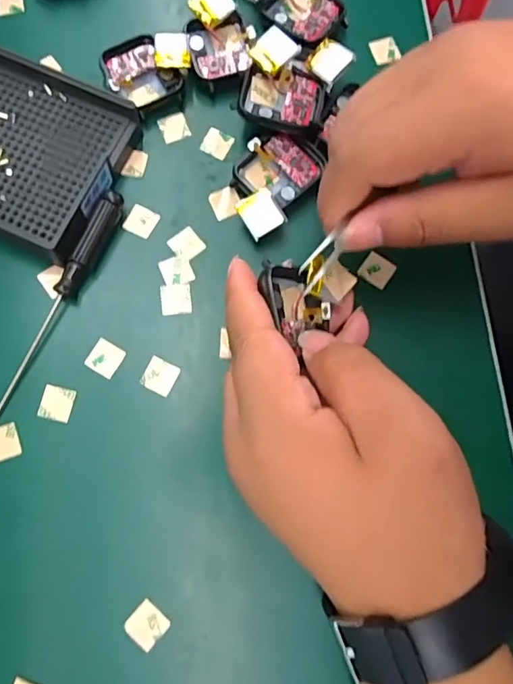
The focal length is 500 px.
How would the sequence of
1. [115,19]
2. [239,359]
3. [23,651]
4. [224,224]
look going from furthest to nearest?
[115,19], [224,224], [23,651], [239,359]

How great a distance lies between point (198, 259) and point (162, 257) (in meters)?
0.019

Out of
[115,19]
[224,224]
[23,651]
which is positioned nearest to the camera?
[23,651]

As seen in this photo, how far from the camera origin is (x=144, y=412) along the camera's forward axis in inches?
9.40

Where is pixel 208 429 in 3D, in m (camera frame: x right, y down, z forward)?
(-0.024, 0.042, 0.240)

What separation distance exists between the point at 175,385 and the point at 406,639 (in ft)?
0.457

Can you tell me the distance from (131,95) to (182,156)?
0.158 feet

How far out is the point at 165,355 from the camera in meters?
0.246

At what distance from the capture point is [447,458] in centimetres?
16.5

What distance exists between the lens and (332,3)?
295mm

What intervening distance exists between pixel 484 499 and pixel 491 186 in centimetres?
14.3

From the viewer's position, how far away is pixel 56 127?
0.256 m

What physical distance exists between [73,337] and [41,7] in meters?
0.208

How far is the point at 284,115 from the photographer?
0.267m

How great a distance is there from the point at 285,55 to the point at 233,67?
0.034 meters

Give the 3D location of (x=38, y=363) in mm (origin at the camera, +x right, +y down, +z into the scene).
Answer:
(-108, 11, 240)

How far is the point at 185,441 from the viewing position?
9.38 inches

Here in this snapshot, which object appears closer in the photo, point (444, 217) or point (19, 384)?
point (444, 217)

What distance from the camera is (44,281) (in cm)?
24.8

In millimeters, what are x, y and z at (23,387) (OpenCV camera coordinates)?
(-115, 22, 237)

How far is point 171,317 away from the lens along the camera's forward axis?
251 mm

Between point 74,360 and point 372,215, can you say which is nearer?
point 372,215
